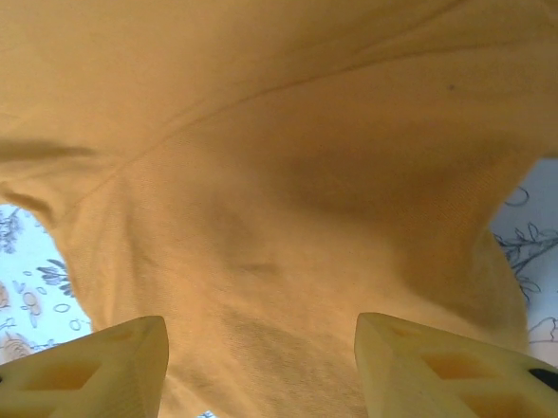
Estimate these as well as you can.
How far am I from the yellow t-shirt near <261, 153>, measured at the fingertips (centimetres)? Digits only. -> 6.2
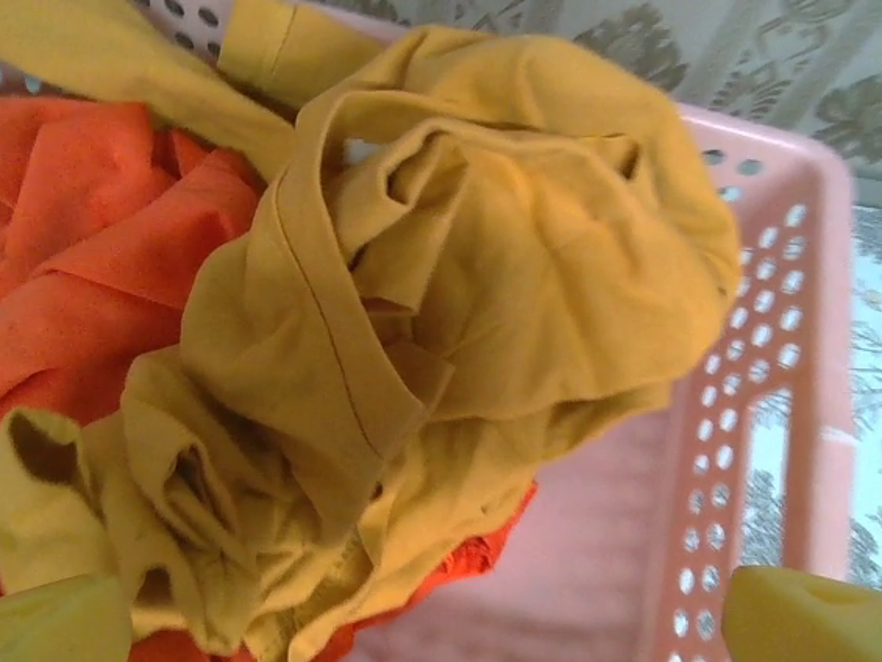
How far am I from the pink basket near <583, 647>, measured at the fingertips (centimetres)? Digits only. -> 16.5
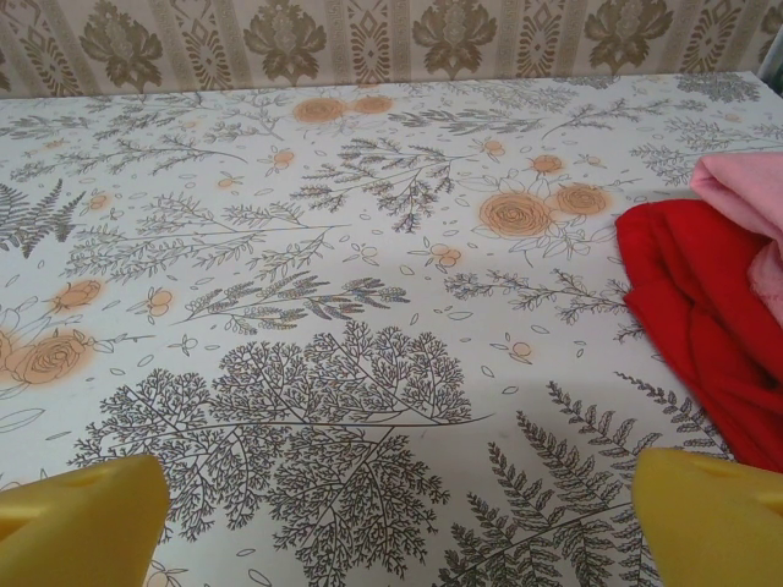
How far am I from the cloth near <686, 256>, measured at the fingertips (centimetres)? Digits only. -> 16.8
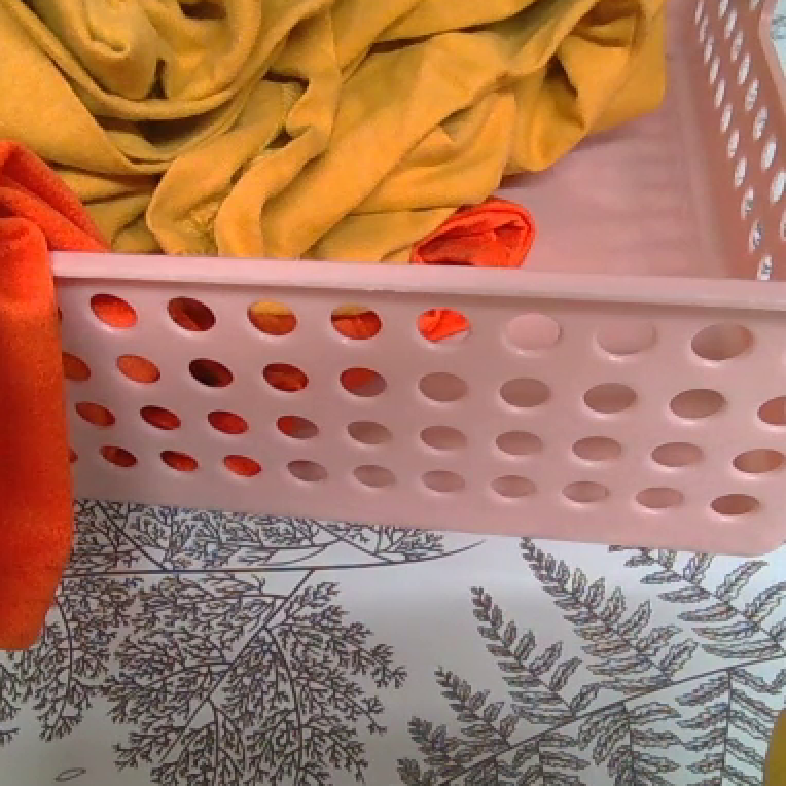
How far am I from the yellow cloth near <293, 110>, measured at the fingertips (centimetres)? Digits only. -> 14.7
